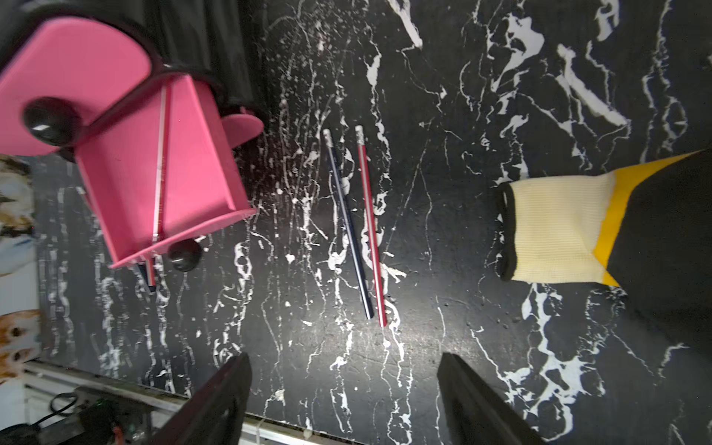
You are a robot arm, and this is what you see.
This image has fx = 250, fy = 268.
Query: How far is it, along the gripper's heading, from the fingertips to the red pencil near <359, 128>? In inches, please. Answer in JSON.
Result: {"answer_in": 8.0}
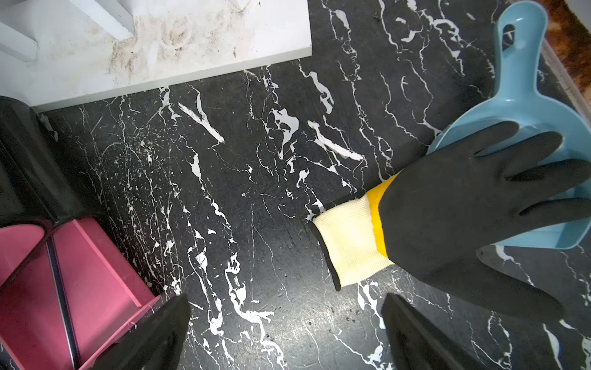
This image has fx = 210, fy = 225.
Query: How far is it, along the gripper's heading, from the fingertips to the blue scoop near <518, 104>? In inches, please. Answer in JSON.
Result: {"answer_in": 5.6}
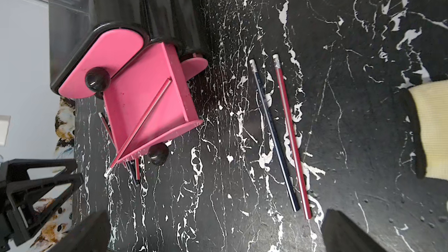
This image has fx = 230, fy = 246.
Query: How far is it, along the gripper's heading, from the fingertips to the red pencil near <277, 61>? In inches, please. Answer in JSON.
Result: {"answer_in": 8.8}
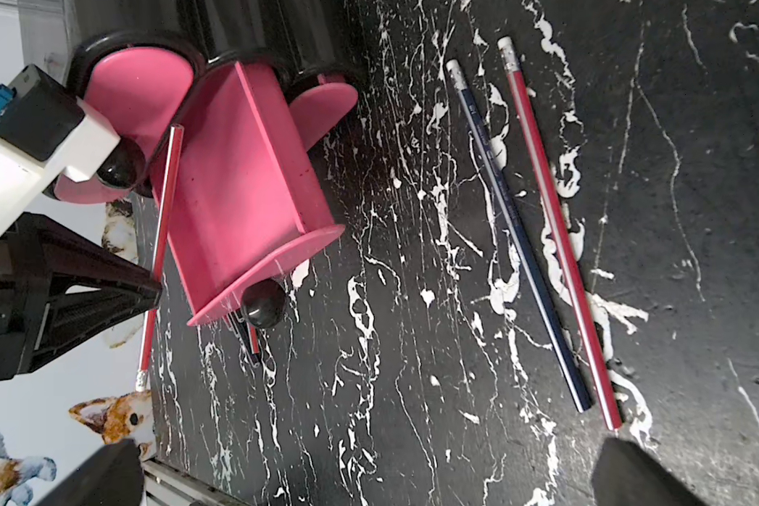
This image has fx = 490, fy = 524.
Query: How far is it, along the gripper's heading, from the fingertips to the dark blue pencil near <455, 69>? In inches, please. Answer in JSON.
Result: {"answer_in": 8.8}
